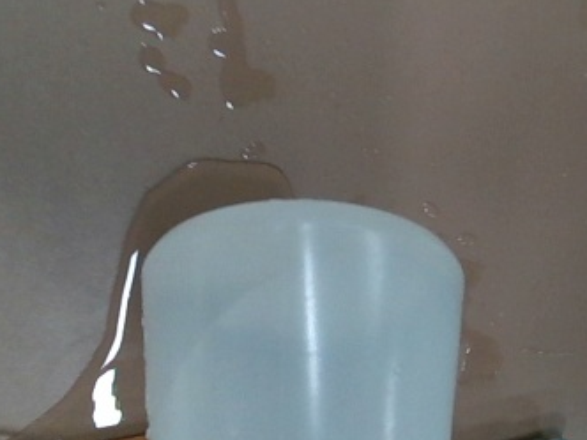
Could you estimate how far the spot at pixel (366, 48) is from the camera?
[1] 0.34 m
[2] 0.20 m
1
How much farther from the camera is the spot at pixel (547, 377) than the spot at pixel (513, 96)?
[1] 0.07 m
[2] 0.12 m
2
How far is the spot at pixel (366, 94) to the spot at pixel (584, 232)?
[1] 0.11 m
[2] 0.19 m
2
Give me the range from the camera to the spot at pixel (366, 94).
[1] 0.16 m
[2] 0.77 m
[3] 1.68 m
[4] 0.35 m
4
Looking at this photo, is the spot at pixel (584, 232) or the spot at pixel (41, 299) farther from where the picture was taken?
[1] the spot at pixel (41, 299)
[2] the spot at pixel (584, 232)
2
